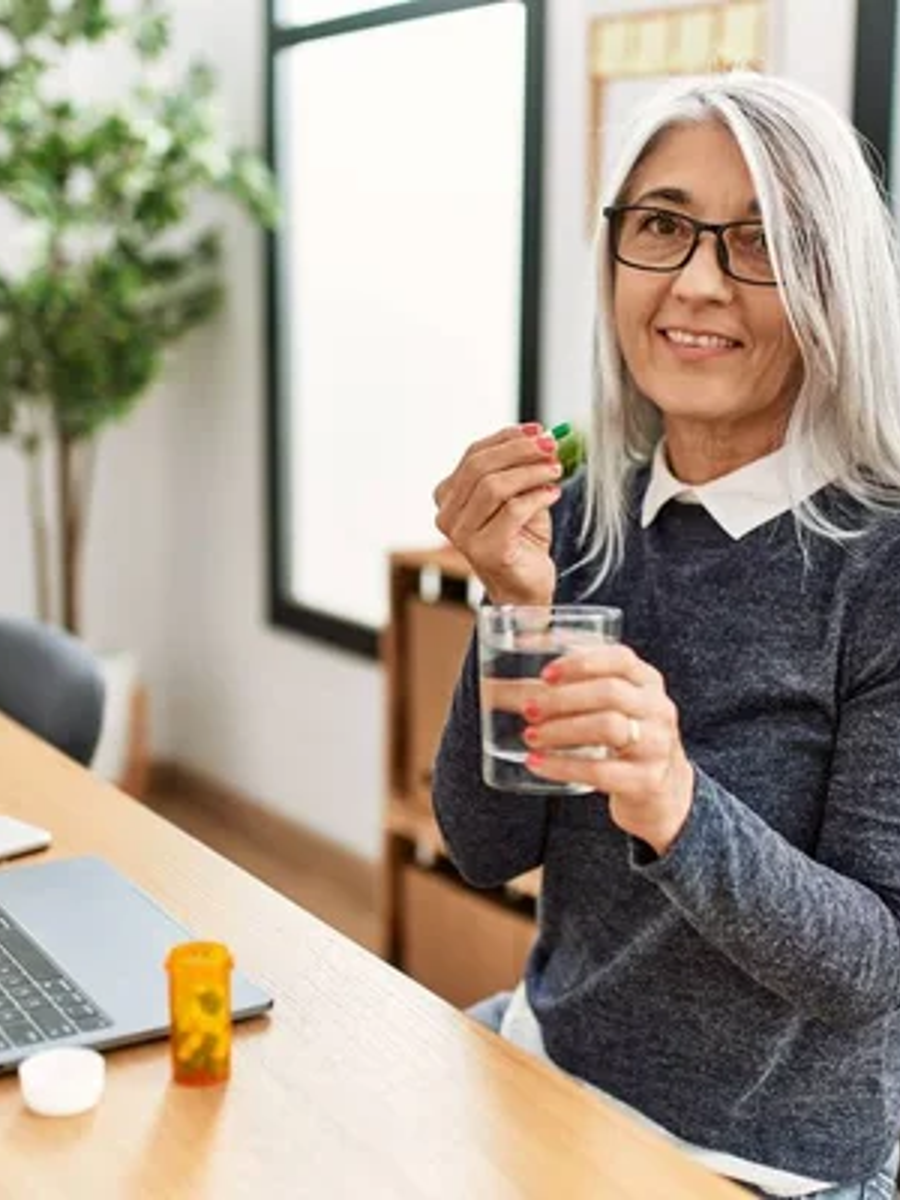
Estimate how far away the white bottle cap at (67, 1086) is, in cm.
114.1
